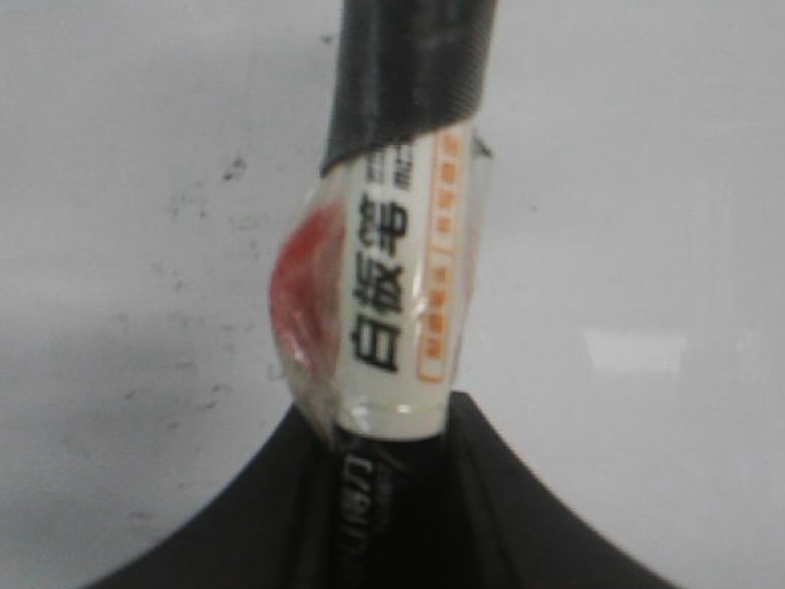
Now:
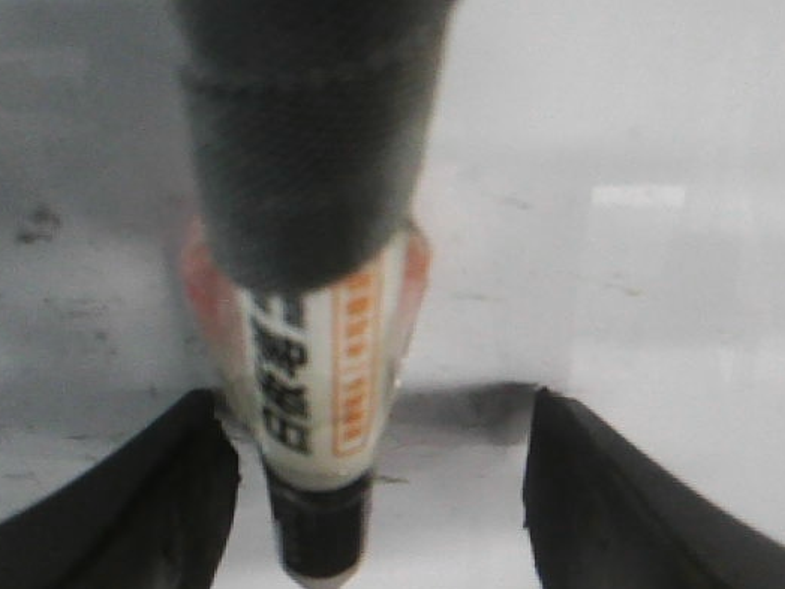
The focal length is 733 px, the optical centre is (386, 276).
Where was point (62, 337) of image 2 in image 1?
[232, 246]
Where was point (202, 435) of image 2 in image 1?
on the gripper
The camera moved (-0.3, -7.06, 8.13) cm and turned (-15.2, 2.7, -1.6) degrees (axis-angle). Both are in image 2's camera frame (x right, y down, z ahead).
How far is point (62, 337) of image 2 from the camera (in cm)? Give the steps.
In image 1: (232, 246)
Lens distortion: small
Corrected for the turn = (232, 246) rotated by (15.2, -2.7, 1.6) degrees = (191, 38)
Shift in y = 38 − 337 = -299 px
Pixels from centre = 38 − 276 = -238 px
Depth = (focal length × move down − pixels from centre × move ahead) ÷ shift = (733 × (-7.06) − (-238) × 8.13) ÷ (-299) = (-5174.98 − (-1934.94)) ÷ (-299) = -3240.04 ÷ (-299) = 10.8 cm
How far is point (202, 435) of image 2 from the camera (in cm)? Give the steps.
In image 1: it moves with the camera, so can't triangulate
Depth by eye ≈ 10.6 cm
